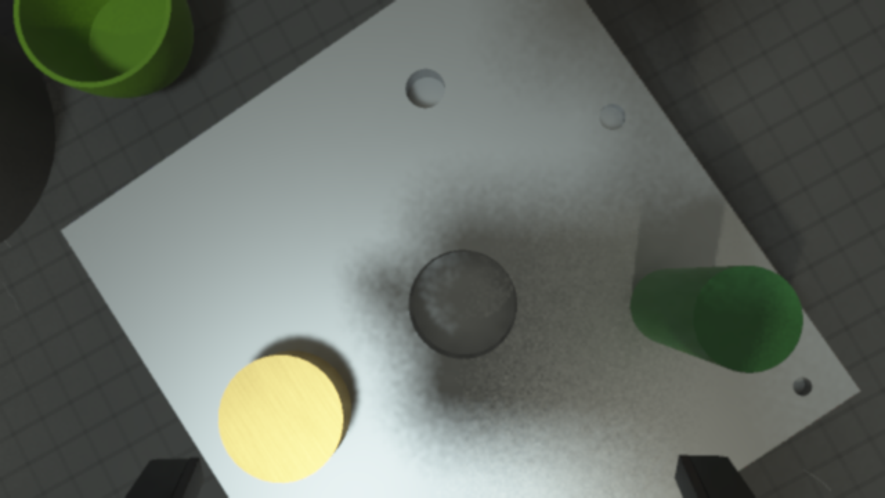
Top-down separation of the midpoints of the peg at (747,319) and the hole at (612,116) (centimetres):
5.6
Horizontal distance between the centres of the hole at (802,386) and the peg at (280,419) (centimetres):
14.4
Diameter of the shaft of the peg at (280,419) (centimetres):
3.4
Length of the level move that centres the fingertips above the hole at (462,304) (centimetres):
2.3
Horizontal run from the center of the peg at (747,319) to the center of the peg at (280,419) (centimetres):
11.2
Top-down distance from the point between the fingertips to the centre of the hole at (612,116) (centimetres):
8.9
